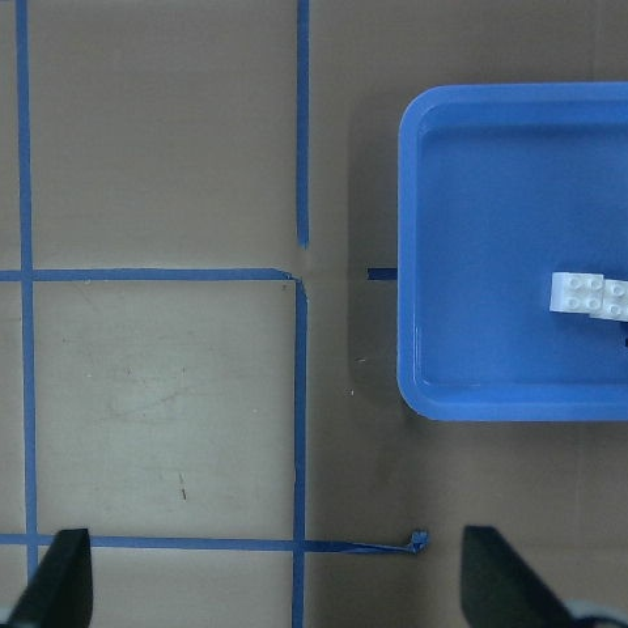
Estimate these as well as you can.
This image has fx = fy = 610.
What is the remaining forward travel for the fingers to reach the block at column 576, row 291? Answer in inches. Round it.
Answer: 13 inches.
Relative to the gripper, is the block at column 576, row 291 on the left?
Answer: No.
